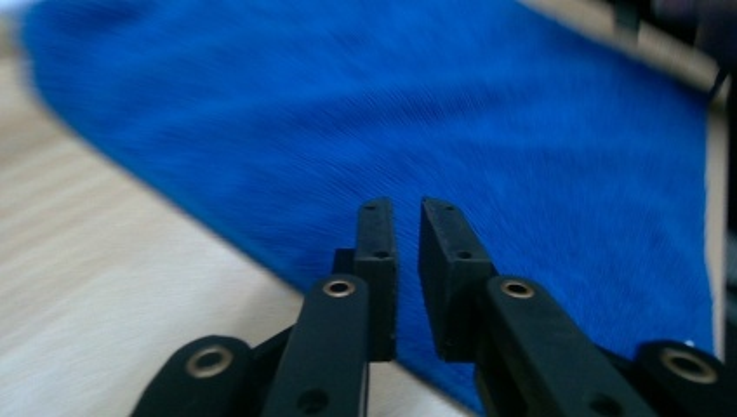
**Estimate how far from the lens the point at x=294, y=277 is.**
148 mm

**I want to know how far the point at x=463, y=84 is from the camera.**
224 mm

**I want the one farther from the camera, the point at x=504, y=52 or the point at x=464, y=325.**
the point at x=504, y=52

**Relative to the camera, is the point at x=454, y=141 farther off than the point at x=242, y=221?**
yep

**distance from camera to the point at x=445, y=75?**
224 mm

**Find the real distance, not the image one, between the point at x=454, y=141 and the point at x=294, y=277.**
111 mm

